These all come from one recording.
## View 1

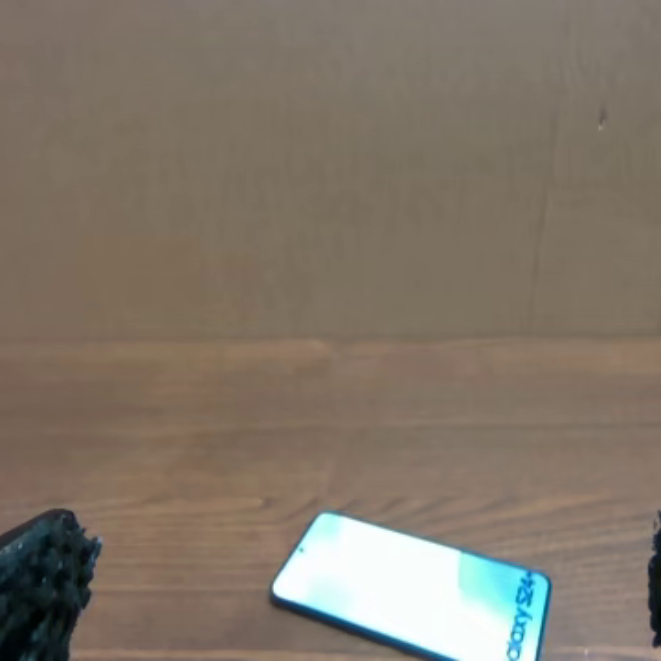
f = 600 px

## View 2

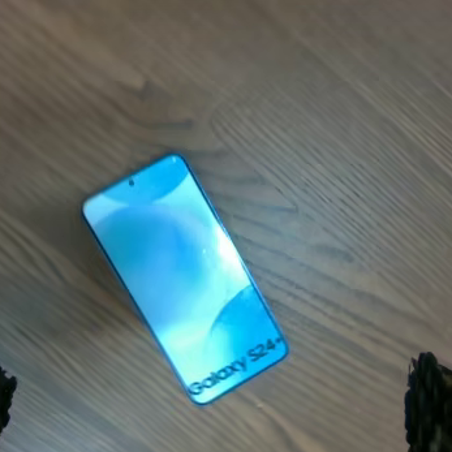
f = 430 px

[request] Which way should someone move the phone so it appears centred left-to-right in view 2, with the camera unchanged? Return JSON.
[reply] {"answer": "right"}
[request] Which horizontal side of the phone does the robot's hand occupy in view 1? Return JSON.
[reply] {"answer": "left"}
